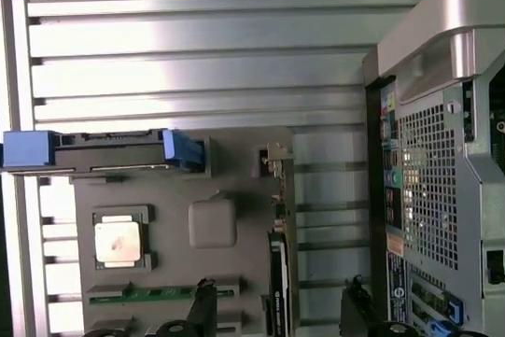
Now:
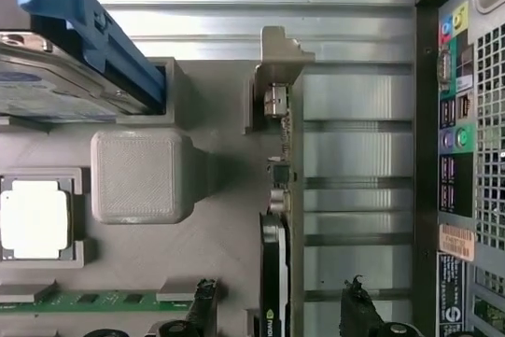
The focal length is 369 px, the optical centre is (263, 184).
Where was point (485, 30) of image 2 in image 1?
[403, 115]
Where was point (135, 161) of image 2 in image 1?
[211, 218]
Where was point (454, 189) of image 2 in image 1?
[393, 210]
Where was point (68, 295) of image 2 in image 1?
[141, 291]
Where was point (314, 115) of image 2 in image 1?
[300, 161]
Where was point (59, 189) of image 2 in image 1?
[133, 220]
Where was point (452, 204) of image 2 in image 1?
[392, 220]
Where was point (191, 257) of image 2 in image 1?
[221, 261]
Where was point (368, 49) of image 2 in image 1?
[335, 115]
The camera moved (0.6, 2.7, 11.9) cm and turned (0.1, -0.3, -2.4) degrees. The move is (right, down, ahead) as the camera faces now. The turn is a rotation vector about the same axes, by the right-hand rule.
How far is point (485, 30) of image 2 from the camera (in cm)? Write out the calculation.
Same point in image 1: (403, 115)
Lens distortion: small
Without the rotation = (403, 115) rotated by (-0.1, 0.3, 2.4) degrees = (408, 122)
Parallax in y = 122 - 30 = 92 px
Pixels from centre = 122 - 184 = -62 px
Depth = (focal length · move down - pixels from centre · move ahead) / parallax = (369 · 2.7 - (-62) · 11.9) / 92 = (996.3 - (-737.8)) / 92 = 1734.1 / 92 = 18.8 cm
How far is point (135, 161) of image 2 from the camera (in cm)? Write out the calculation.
Same point in image 1: (211, 218)
Lens distortion: small
Without the rotation = (211, 218) rotated by (-0.1, 0.3, 2.4) degrees = (212, 216)
Parallax in x = 212 - 135 = 77 px
Pixels from centre = 212 - 263 = -51 px
Depth = (focal length · move right - pixels from centre · move ahead) / parallax = (369 · 0.6 - (-51) · 11.9) / 77 = (221.4 - (-606.9)) / 77 = 828.3 / 77 = 10.8 cm
